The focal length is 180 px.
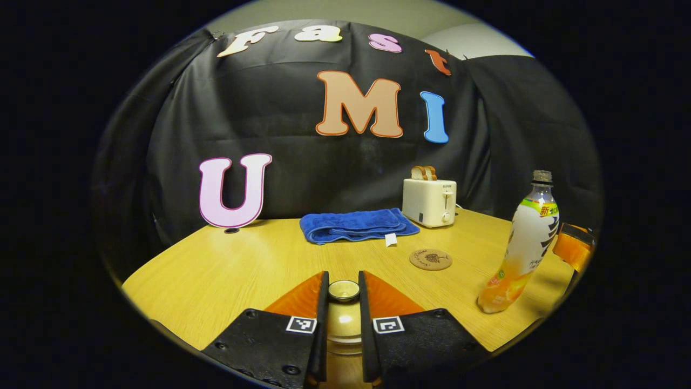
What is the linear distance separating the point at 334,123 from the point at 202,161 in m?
0.54

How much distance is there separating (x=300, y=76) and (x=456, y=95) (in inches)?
34.10

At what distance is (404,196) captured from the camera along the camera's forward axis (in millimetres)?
646

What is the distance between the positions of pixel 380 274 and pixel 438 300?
11.1 cm

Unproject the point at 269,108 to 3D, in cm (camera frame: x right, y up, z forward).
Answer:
(-26.8, 37.6, 50.6)

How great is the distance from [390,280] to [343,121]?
58.7 centimetres

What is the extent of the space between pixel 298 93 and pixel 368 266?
66.2 cm

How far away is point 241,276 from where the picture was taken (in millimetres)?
236

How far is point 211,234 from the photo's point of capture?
0.42 m

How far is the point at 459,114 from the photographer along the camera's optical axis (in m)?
0.70

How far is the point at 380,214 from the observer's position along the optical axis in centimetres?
56.3

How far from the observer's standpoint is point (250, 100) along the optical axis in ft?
1.56

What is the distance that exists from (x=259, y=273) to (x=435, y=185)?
0.51m

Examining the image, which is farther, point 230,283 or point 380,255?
point 380,255

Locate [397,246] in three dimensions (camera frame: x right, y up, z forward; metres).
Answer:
(0.124, -0.120, 0.368)

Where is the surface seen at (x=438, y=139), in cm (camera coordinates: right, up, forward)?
(45.6, 32.8, 69.4)

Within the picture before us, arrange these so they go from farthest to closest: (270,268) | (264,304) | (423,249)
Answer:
(423,249) > (270,268) > (264,304)

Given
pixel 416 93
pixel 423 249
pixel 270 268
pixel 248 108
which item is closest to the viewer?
pixel 270 268

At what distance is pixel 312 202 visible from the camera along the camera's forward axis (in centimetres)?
63.5

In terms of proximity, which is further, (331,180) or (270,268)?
(331,180)

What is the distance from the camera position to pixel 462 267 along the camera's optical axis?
0.24 metres

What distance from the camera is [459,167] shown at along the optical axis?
0.76 m

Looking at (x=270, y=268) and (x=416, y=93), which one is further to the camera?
(x=416, y=93)
